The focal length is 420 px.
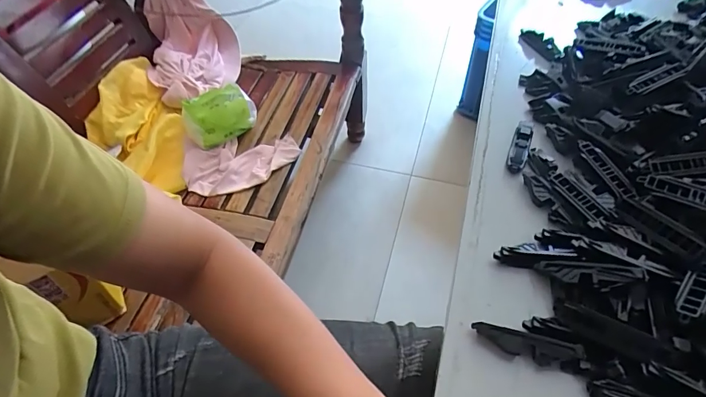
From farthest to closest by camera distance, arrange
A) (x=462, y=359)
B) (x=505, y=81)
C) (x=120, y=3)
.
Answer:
(x=120, y=3) → (x=505, y=81) → (x=462, y=359)

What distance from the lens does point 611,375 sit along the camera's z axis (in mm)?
305

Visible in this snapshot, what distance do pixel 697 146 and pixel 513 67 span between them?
0.25m

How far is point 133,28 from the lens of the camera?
102.8cm

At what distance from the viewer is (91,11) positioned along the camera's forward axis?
97.6cm

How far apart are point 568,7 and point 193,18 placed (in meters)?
0.92

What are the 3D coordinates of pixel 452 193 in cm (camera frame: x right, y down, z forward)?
(23.5, -1.3, 99.5)

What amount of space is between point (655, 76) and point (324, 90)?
0.67 m

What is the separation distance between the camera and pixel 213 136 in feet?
2.84

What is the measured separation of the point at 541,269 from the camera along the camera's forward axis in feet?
1.21

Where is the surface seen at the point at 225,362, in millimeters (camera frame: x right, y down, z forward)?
(-131, 169, 433)

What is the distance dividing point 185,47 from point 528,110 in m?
1.07

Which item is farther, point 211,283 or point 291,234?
point 291,234

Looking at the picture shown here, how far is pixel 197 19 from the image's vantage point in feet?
3.73

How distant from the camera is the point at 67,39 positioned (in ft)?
3.49

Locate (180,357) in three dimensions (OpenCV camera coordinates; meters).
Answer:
(-0.184, 0.169, 0.449)

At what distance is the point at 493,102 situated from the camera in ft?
1.74

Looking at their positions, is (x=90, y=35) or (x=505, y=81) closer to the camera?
(x=505, y=81)

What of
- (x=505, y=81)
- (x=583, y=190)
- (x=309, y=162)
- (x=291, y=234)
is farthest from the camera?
(x=309, y=162)

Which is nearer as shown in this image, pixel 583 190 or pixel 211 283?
pixel 211 283

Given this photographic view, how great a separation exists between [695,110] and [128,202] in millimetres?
482

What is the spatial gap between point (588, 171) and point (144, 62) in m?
1.00

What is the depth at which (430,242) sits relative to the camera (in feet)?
3.19
